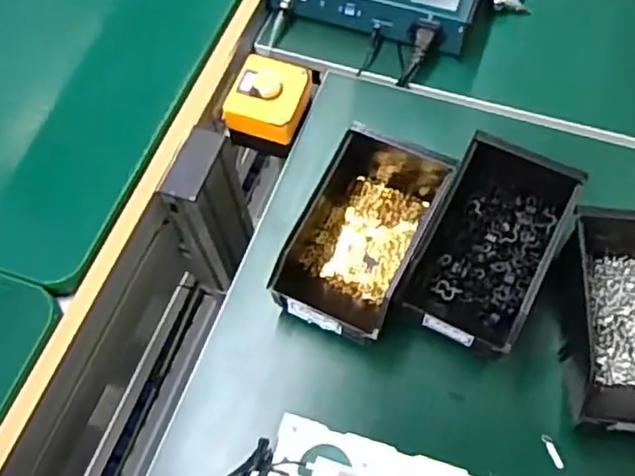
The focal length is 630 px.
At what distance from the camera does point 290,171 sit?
0.640 meters

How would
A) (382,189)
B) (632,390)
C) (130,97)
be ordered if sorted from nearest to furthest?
(632,390)
(382,189)
(130,97)

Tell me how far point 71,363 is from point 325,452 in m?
0.266

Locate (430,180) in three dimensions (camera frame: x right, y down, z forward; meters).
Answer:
(0.106, -0.054, 0.593)

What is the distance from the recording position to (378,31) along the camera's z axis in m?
0.693

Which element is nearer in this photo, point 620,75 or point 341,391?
point 341,391

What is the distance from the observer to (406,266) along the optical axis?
0.507m

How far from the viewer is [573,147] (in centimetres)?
65.7

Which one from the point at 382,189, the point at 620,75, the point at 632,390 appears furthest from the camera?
the point at 620,75

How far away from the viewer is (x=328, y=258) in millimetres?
592

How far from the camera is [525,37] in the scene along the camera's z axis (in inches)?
38.73

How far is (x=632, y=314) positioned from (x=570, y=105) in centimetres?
54.7

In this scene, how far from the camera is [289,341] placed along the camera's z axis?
558mm

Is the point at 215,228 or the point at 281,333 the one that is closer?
the point at 281,333

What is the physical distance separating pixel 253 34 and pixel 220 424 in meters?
0.421

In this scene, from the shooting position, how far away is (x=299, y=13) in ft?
2.335

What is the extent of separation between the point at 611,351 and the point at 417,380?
0.167 m

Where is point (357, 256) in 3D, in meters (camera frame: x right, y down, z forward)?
(0.037, 0.017, 0.590)

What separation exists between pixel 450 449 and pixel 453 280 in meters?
0.142

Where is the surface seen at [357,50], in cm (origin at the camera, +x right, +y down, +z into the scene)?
(4.5, -21.1, 71.0)

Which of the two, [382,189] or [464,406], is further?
[382,189]

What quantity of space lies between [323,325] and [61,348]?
0.218 meters

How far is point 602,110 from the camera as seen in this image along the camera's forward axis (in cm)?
99.3
